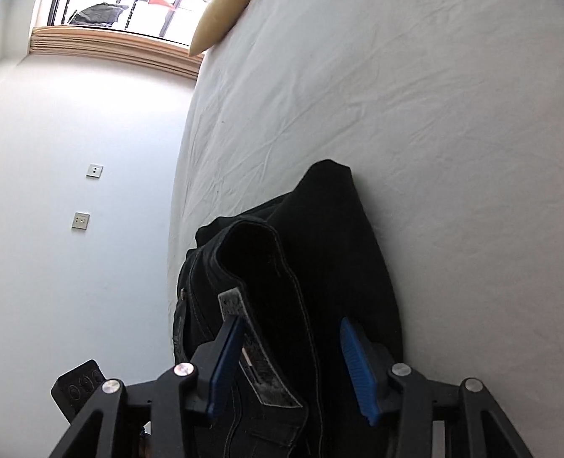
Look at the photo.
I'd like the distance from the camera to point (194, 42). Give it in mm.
738 millimetres
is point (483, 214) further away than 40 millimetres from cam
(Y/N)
Y
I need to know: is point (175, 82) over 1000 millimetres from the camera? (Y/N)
Y
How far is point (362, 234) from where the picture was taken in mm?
116 millimetres
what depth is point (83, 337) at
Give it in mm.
853 millimetres
